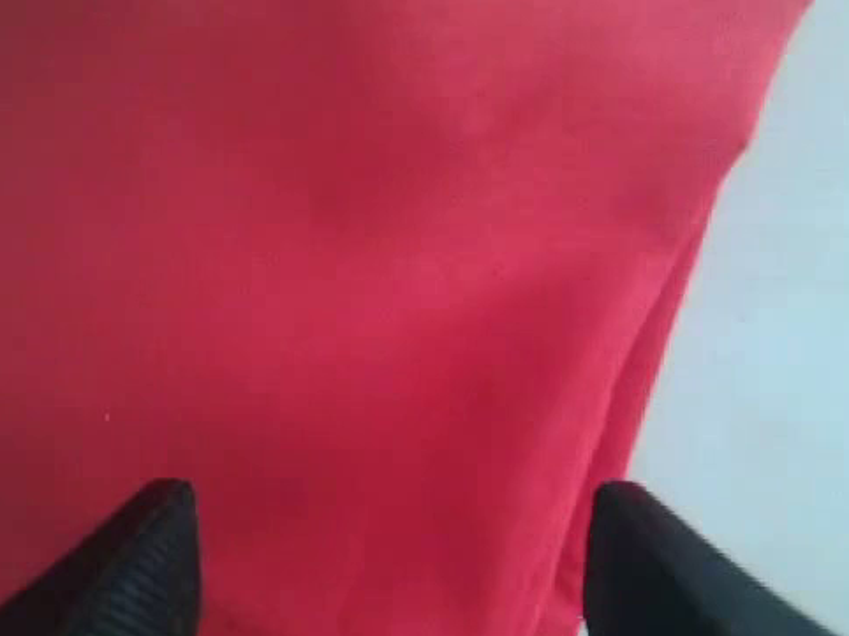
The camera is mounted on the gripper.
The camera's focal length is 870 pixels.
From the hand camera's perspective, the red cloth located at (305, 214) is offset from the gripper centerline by 3.2 cm up.
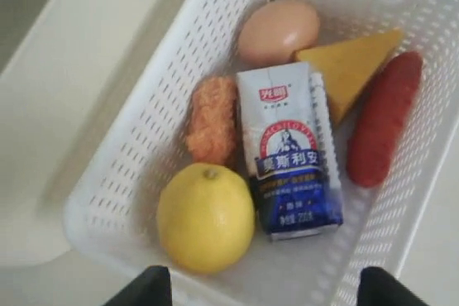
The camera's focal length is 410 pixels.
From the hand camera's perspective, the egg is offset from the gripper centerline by 7.4 cm up.
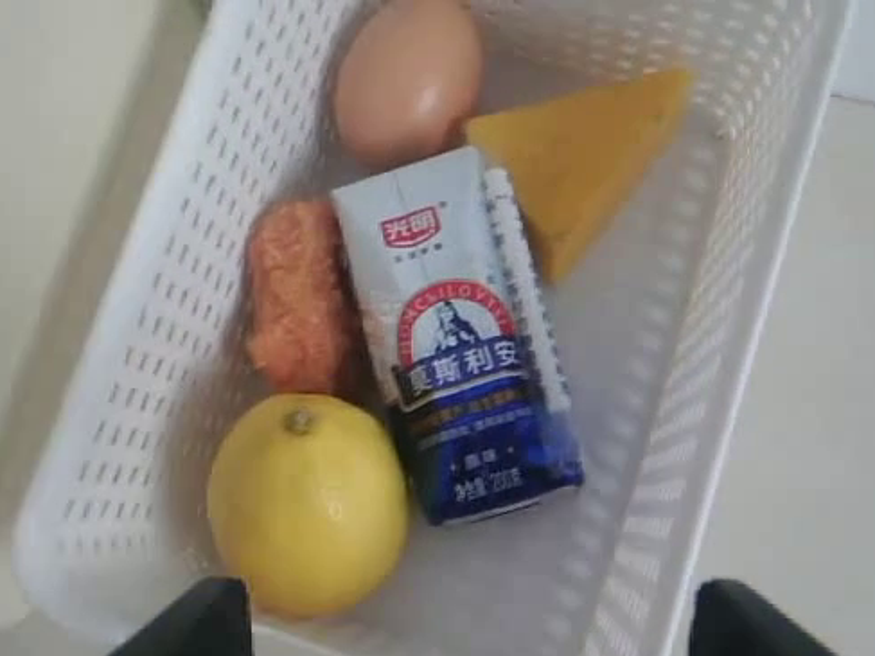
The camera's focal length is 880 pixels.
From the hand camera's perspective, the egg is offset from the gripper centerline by 6.9 cm up.
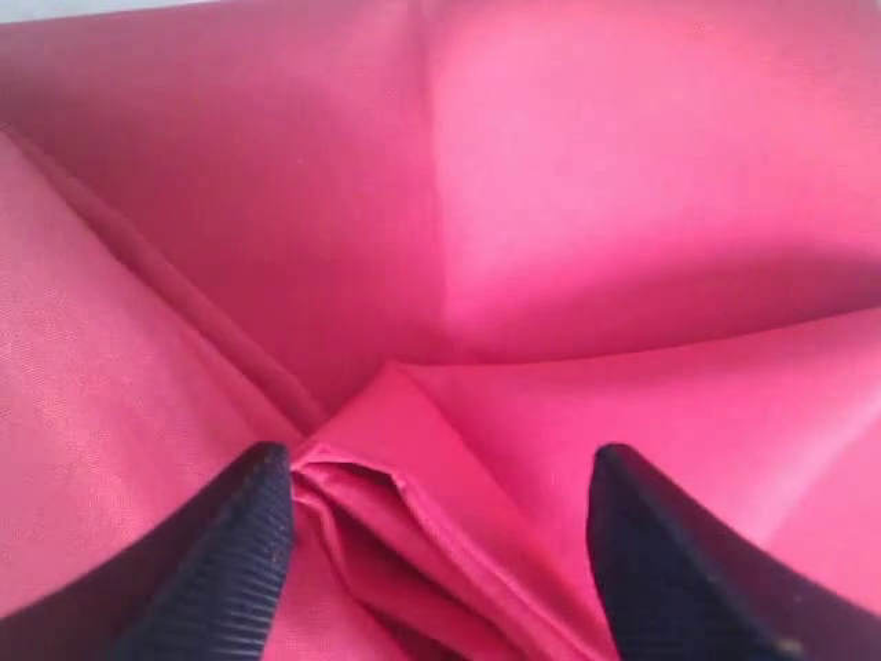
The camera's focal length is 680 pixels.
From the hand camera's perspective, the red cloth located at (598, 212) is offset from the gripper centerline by 3.0 cm up.
